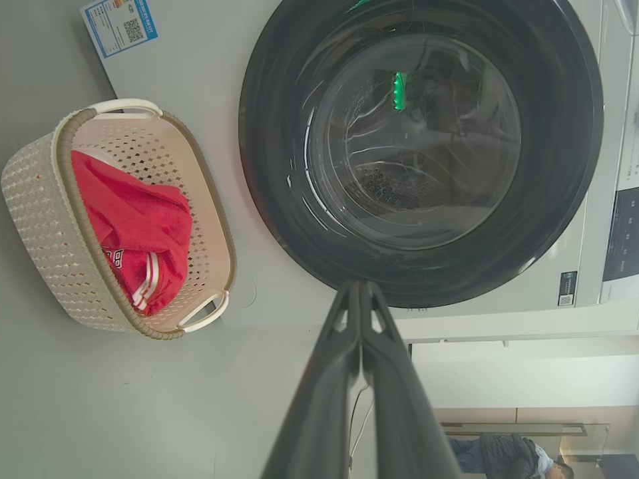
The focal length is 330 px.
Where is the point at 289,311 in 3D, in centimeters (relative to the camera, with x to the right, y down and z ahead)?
(-5.4, 13.4, 61.1)

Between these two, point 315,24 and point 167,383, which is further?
point 167,383

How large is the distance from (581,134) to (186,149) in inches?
20.79

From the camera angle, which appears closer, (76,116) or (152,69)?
(76,116)

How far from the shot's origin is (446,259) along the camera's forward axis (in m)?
0.483

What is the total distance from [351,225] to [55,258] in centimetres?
36.7

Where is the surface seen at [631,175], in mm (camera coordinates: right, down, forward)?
(407, -85, 376)

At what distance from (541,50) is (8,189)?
60.9 cm

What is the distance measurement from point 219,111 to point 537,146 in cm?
43.8

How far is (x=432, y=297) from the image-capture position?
483 millimetres

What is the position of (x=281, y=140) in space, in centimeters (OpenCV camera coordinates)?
(-5.0, -13.6, 45.9)

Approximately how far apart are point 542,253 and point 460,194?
5.74 inches

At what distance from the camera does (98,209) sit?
40.5 cm

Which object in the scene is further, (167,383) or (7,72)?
(167,383)

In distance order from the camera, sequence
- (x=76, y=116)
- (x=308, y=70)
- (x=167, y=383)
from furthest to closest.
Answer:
(x=167, y=383) → (x=308, y=70) → (x=76, y=116)

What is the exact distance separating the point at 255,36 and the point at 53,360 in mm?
489

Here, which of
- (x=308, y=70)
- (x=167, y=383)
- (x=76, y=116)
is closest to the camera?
(x=76, y=116)

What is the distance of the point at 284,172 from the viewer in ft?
1.549

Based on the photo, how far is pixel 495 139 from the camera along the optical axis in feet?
1.417

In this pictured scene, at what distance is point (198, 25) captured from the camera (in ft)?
1.493

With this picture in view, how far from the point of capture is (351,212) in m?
0.528

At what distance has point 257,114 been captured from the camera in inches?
17.76

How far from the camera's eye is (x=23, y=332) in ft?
1.295
